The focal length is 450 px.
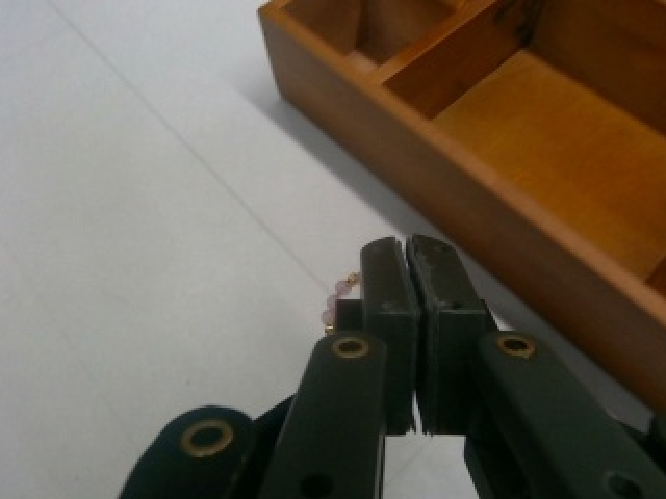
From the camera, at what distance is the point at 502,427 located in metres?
0.060

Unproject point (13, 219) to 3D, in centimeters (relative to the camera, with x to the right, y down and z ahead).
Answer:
(-14.9, -1.4, 22.1)

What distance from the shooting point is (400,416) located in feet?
0.254

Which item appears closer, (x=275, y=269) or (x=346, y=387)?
(x=346, y=387)

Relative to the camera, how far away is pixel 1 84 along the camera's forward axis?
10.32 inches

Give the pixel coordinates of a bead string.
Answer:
[340,287]

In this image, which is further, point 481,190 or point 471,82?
point 471,82

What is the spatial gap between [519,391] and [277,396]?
0.129 metres

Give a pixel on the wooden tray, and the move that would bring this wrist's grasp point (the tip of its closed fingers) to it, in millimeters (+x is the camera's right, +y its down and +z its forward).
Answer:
[590,188], offset (101, -34, 87)

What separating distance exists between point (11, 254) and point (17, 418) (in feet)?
0.245

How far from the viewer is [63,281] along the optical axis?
0.205 m

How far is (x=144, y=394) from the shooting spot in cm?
18.0

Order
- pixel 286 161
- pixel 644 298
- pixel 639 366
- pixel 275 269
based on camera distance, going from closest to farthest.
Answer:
1. pixel 644 298
2. pixel 639 366
3. pixel 275 269
4. pixel 286 161

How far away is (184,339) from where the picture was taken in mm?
188

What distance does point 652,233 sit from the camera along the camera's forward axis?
0.186 metres

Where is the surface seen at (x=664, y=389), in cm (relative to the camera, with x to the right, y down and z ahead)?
(11.2, 4.7, 14.4)

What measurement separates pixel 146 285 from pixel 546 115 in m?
0.204

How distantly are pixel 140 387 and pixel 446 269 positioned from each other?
14.3 cm

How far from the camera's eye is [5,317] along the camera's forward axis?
0.200m
